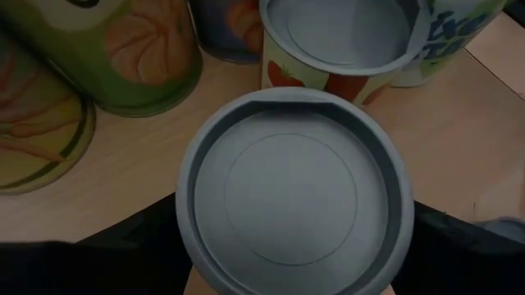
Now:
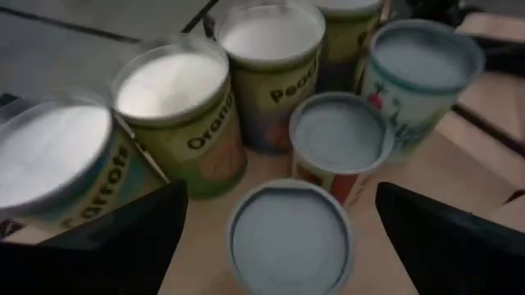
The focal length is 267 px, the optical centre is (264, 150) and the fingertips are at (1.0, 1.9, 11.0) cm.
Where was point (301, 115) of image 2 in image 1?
out of view
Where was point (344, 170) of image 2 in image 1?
[344, 70]
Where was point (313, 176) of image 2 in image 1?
[293, 80]
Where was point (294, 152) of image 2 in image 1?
[266, 39]
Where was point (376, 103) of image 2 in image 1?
out of view
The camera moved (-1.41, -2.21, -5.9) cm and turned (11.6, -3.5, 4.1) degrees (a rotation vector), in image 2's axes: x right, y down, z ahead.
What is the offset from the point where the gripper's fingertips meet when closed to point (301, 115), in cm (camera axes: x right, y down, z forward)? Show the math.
In image 1: out of view, so can't triangulate
Depth by eye ≈ 17.7 cm
Right of the camera = (x − centre x) × depth ÷ focal length = (301 − 264) × 17.7 ÷ 267 = 2.5 cm
Down from the camera = (y − centre y) × depth ÷ focal length = (115 − 150) × 17.7 ÷ 267 = -2.3 cm
From the fingertips = (right, down, depth) − fingertips = (2.5, -2.3, 17.7) − (1.0, 1.9, 11.0) = (1.5, -4.2, 6.7) cm
Between the fingers? no
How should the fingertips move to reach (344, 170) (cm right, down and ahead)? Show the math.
In image 1: (344, 70)
Lens distortion: small
Without the rotation = (344, 70) rotated by (-11.6, 3.5, -4.1) degrees = (355, 119)
Parallax in y = 119 − 170 = -51 px
Pixels from centre = 119 − 150 = -31 px
Depth = (focal length × move down − pixels from centre × move ahead) ÷ parallax = (267 × (-2.21) − (-31) × (-5.9)) ÷ (-51) = (-590.07 − 182.9) ÷ (-51) = -772.97 ÷ (-51) = 15.2 cm
Right of the camera = (x − centre x) × depth ÷ focal length = (344 − 264) × 15.2 ÷ 267 = 4.6 cm
Down from the camera = (y − centre y) × depth ÷ focal length = (170 − 150) × 15.2 ÷ 267 = 1.1 cm
From the fingertips = (right, down, depth) − fingertips = (4.6, 1.1, 15.2) − (1.0, 1.9, 11.0) = (3.6, -0.8, 4.2) cm
Between the fingers? no
